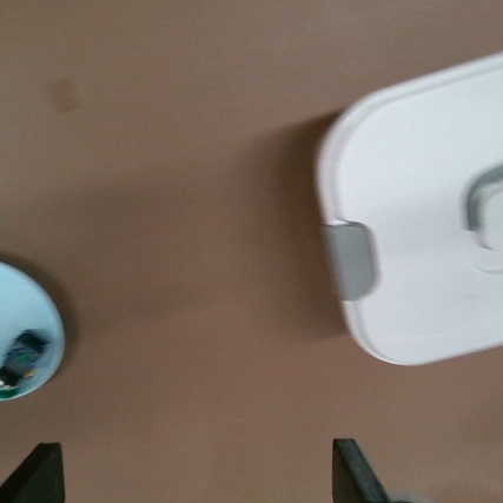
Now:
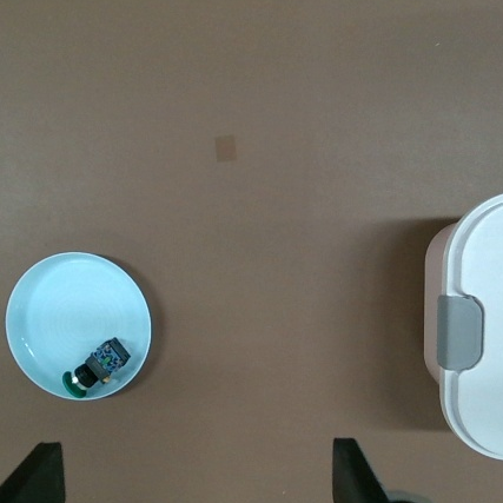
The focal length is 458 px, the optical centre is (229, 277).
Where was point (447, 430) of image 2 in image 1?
hidden
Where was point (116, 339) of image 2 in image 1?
[25, 333]
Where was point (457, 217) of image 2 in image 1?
[344, 109]
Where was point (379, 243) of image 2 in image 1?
[267, 159]
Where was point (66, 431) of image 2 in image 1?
[12, 430]
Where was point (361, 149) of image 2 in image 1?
[219, 55]
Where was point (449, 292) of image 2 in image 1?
[333, 222]
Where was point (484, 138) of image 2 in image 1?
[355, 6]
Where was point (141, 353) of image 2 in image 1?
[58, 336]
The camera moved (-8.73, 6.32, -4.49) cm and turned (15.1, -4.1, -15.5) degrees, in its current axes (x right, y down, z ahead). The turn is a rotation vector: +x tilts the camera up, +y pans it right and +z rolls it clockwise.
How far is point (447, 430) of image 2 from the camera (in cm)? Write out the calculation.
Match in image 1: hidden, so can't triangulate
Estimated depth ≈ 55.0 cm
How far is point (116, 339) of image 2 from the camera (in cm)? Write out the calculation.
Match in image 1: (25, 333)
Lens distortion: small
With the camera's turn undone = (25, 333) rotated by (-15.1, 4.1, 15.5) degrees = (29, 402)
Disparity in x = 29 - 116 = -87 px
Pixels from centre = 29 - 229 = -200 px
Depth = (focal length · move right - pixels from centre · move ahead) / disparity = (458 · (-8.73) - (-200) · (-4.49)) / (-87) = (-3998.34 - 898) / (-87) = -4896.34 / (-87) = 56.3 cm
